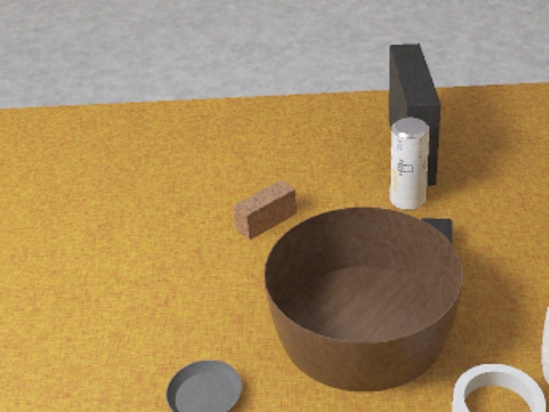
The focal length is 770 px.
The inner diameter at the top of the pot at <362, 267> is 230 millimetres.
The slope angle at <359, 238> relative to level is 82°.
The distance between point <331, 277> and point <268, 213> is 141 millimetres.
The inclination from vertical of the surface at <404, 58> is 89°.
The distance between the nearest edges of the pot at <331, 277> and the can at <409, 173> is 118 millimetres.
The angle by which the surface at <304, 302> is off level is 0°.
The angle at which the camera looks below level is 38°.
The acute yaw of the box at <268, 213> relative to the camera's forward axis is 55°.
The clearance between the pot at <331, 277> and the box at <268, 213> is 113 millimetres.
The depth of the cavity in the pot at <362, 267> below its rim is 93 millimetres.
